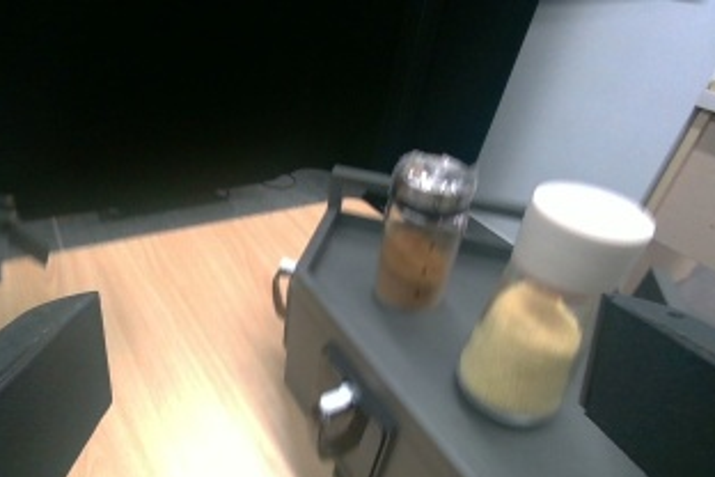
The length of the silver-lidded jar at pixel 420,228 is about 5.3 in.
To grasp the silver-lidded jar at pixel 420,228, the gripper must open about 2.6 in.
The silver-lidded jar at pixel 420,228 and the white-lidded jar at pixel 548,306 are 4.9 in apart.
